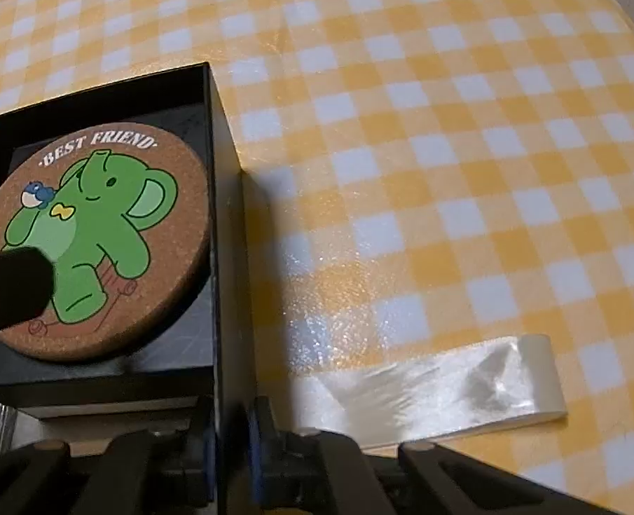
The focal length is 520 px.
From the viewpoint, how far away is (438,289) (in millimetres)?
210

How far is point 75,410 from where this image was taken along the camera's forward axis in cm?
16.1

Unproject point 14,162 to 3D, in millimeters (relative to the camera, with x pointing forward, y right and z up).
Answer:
(199, -132, 44)

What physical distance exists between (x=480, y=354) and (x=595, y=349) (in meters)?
0.057

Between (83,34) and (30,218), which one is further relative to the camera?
(83,34)

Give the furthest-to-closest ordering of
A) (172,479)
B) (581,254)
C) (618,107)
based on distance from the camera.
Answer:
(618,107) → (581,254) → (172,479)

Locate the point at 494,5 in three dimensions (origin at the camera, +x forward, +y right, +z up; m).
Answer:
(0.289, 0.117, 0.158)

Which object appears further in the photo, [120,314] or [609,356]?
[609,356]

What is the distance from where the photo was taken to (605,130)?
0.247 meters

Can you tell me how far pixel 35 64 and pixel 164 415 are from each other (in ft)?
0.872

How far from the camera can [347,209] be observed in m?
0.231

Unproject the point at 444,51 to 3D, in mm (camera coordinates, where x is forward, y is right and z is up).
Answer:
(274, 75, 116)

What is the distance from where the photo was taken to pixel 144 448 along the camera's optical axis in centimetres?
8.0

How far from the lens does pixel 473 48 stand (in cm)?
27.4

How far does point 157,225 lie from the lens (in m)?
0.165

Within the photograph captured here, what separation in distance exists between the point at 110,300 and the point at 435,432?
121 mm

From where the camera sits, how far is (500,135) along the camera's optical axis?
9.71 inches

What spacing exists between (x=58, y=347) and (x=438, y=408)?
133 mm

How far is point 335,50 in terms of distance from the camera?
27.8cm

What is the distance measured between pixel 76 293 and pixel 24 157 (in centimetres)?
8.8

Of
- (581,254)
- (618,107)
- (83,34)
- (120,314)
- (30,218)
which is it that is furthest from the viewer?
(83,34)

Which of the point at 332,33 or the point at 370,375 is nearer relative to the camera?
the point at 370,375

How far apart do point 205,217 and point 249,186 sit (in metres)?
0.077
